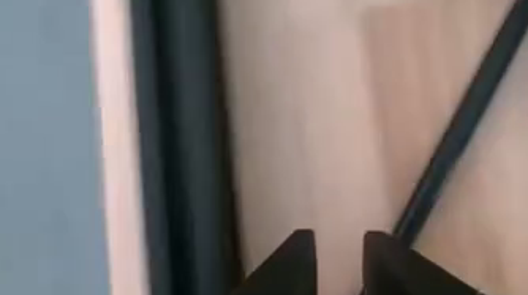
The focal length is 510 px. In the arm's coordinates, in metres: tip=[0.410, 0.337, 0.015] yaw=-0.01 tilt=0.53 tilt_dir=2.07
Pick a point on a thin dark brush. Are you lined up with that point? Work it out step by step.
Thin dark brush: pixel (465, 117)
Going straight down, the gripper lands at: (357, 252)
Error right in the picture: about 0.028 m
Error up in the picture: about 0.033 m
Picture right, in the arm's axes = (cos(yaw), sin(yaw)) = (cos(-0.01), sin(-0.01)) = (1.000, -0.010)
Picture up, in the arm's axes = (-sin(yaw), cos(yaw)) = (0.010, 1.000)
Move = error right * picture right + error up * picture up = 0.028 * (1.000, -0.010) + 0.033 * (0.010, 1.000) = (0.028, 0.033) m
Goal = tip + move = (0.410, 0.337) + (0.028, 0.033) = (0.438, 0.370) m
Length of the move = sqrt(0.028^2 + 0.033^2) = 0.043 m
Lined up (within 0.02 m)? 0.043 >= 0.02, so no
